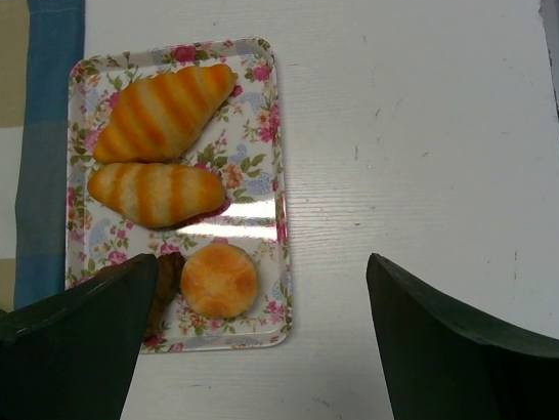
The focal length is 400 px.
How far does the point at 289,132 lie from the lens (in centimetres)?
39.4

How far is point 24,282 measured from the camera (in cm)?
38.9

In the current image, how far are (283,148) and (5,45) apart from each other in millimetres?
330

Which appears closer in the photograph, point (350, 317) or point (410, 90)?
point (350, 317)

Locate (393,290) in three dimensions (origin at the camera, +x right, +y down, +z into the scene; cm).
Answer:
(3.5, 2.4, 12.1)

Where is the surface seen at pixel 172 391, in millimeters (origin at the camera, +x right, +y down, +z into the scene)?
(-98, 167, 362)

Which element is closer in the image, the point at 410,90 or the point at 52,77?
the point at 410,90

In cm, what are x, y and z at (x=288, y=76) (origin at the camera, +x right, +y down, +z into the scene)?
(0.9, -13.4, 40.4)

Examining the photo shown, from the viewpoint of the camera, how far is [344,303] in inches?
14.22

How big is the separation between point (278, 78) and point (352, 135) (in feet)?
0.31

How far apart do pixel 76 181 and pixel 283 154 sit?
208 millimetres

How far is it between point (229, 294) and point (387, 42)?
0.944 ft

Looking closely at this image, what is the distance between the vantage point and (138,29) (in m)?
0.43

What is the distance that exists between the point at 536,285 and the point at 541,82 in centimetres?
19.1

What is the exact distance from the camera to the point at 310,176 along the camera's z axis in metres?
0.39

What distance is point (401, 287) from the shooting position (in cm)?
11.3

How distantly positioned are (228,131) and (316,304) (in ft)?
0.61

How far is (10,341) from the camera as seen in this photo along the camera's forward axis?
0.07 m

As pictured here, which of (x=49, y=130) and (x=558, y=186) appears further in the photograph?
(x=49, y=130)

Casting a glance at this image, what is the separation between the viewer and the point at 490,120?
14.87 inches

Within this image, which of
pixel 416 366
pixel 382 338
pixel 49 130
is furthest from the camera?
pixel 49 130

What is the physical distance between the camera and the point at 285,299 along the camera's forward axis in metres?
0.36

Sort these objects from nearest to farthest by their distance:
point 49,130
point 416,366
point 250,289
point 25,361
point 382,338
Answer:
point 25,361 → point 416,366 → point 382,338 → point 250,289 → point 49,130
